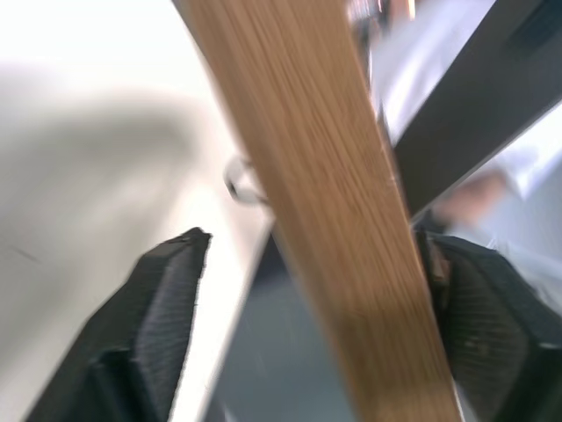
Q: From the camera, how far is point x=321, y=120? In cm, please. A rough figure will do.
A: It's roughly 7 centimetres from the lens.
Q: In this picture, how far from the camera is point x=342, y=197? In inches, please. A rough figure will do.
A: That's 3 inches.
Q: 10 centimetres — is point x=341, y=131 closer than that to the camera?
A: Yes
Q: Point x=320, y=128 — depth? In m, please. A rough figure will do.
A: Looks like 0.07 metres.
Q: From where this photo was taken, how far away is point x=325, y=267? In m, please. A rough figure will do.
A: Close to 0.08 metres.
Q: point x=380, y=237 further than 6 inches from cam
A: No
